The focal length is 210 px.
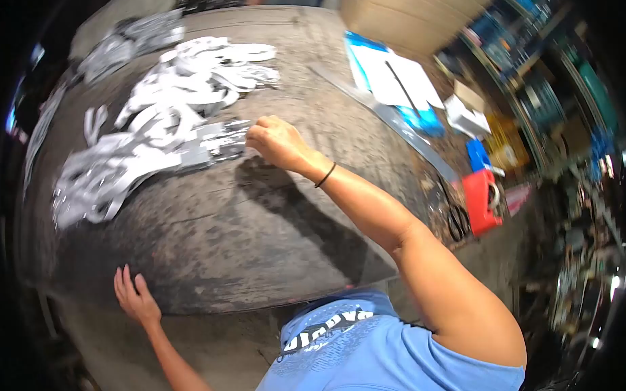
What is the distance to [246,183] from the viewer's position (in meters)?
0.442

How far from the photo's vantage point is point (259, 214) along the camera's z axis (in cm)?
43.3

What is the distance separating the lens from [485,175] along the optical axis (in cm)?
51.5

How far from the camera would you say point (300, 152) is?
34.8 centimetres

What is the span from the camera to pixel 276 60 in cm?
57.0

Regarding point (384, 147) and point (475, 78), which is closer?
point (384, 147)

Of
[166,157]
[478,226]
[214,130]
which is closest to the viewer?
[166,157]

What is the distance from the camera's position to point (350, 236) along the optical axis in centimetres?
45.4

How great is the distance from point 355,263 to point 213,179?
1.203ft

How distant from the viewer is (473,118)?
656 mm

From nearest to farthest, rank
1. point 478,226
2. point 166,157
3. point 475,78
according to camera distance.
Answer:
point 166,157
point 478,226
point 475,78

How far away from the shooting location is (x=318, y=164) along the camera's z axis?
0.349 metres

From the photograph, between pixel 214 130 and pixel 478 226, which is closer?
pixel 214 130

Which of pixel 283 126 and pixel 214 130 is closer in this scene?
pixel 283 126

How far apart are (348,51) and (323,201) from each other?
0.596 meters

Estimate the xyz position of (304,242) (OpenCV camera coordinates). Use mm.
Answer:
(-18, 99, 432)

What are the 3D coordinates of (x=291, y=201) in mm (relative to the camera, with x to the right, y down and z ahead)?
(-48, 12, 454)

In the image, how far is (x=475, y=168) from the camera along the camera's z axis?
0.603m

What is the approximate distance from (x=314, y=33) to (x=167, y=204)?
0.802m

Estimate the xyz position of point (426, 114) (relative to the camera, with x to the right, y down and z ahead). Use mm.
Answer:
(421, -303, 645)

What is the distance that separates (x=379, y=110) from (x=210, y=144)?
499mm

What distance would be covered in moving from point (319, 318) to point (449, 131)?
0.791 meters

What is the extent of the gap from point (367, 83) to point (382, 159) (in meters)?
0.282
